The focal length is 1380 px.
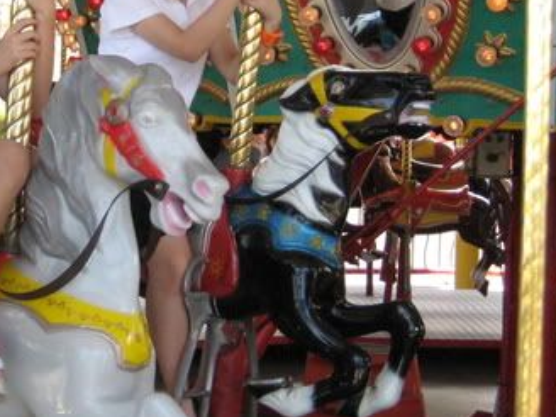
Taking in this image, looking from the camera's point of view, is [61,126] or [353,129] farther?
[353,129]

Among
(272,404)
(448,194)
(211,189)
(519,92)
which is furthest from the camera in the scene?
(448,194)

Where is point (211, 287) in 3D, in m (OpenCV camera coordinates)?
(-0.16, 0.19, 3.40)

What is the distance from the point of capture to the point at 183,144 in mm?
2477

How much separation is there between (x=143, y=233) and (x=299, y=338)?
570mm

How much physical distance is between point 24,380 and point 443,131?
119 inches

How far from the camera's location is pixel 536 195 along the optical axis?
1.29 m

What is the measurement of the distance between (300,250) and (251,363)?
35.8 inches

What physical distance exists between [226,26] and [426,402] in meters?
3.75

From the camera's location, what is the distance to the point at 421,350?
7683 millimetres

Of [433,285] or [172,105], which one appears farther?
[433,285]

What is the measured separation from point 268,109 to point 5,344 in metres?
2.94

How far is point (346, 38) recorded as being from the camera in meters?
5.11

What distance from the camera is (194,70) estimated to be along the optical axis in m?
3.57

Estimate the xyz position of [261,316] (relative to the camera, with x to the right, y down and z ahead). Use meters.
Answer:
(-0.05, 0.31, 4.05)

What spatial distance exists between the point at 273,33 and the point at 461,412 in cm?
334

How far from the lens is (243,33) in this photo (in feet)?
11.9

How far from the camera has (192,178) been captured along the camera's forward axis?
2442 millimetres

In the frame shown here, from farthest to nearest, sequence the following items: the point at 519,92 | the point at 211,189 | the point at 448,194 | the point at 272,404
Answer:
the point at 448,194 > the point at 519,92 > the point at 272,404 > the point at 211,189

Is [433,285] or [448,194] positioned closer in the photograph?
[448,194]

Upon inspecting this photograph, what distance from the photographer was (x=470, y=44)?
16.2 feet

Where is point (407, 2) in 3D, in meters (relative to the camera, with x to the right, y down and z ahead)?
(0.46, -0.73, 4.97)

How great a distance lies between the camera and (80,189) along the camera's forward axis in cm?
255
